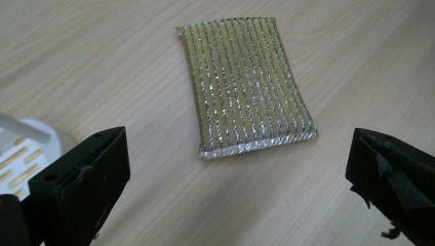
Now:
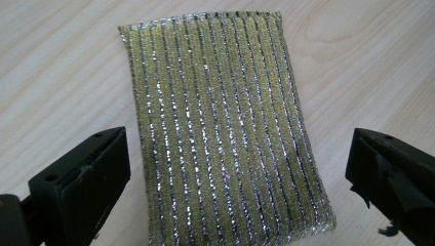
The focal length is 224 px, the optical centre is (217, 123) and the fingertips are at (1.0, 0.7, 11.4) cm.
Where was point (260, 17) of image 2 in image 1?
[262, 20]
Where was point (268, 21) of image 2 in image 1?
[267, 22]
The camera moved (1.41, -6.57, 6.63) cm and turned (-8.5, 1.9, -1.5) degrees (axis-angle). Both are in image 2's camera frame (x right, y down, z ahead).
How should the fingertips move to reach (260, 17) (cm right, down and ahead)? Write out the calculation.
In image 1: (262, 20)
Lens distortion: small
Corrected for the turn = (262, 20) rotated by (8.5, -1.9, 1.5) degrees = (261, -21)
Parallax in y = -21 - 17 = -38 px
Pixels from centre = -21 - 123 = -144 px
Depth = (focal length × move down - pixels from centre × move ahead) / parallax = (224 × (-6.57) - (-144) × 6.63) / (-38) = (-1471.68 - (-954.72)) / (-38) = -516.96 / (-38) = 13.6 cm
Right of the camera = (x - centre x) × depth / focal length = (260 - 217) × 13.6 / 224 = 2.6 cm
Down from the camera = (y - centre y) × depth / focal length = (17 - 123) × 13.6 / 224 = -6.4 cm
From the fingertips = (right, down, depth) - fingertips = (2.6, -6.4, 13.6) - (1.0, 0.7, 11.4) = (1.6, -7.1, 2.2) cm
If I closed now, would that point be between the fingertips? no
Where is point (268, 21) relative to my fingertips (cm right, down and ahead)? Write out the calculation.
In image 1: (267, 22)
Lens distortion: small
Corrected for the turn = (267, 22) rotated by (8.5, -1.9, 1.5) degrees = (266, -19)
Parallax in y = -19 - 21 = -40 px
Pixels from centre = -19 - 123 = -142 px
Depth = (focal length × move down - pixels from centre × move ahead) / parallax = (224 × (-6.57) - (-142) × 6.63) / (-40) = (-1471.68 - (-941.46)) / (-40) = -530.22 / (-40) = 13.3 cm
Right of the camera = (x - centre x) × depth / focal length = (268 - 217) × 13.3 / 224 = 3.0 cm
Down from the camera = (y - centre y) × depth / focal length = (21 - 123) × 13.3 / 224 = -6.1 cm
From the fingertips = (right, down, depth) - fingertips = (3.0, -6.1, 13.3) - (1.0, 0.7, 11.4) = (2.0, -6.8, 1.9) cm
If I closed now, would that point be between the fingertips? no
